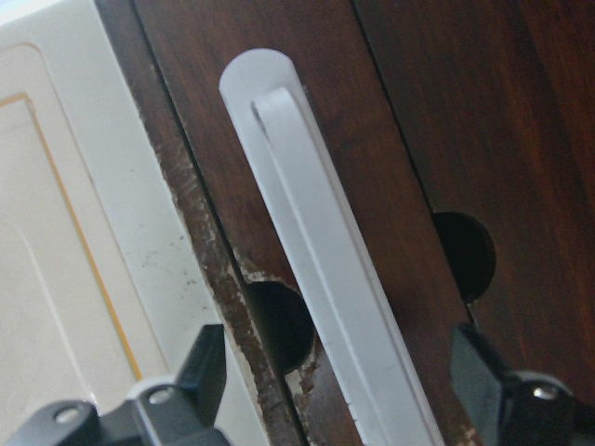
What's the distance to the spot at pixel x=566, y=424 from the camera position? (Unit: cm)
8.9

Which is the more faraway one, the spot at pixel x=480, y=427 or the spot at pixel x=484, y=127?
spot at pixel x=484, y=127

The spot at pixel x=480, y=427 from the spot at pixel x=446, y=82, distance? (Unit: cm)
12.7

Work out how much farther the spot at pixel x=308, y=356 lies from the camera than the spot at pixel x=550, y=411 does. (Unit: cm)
8.2

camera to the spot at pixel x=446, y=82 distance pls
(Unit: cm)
17.5

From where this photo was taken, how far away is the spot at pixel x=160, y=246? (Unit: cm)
17.7

